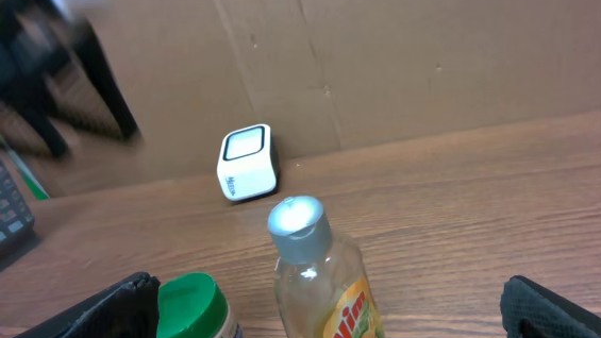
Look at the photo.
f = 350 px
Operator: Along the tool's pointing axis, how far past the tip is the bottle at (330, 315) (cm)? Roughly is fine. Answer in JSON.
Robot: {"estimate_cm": 7}
